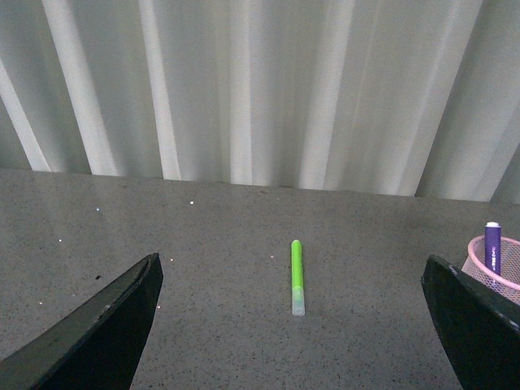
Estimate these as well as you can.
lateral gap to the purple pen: Right 27.2 cm
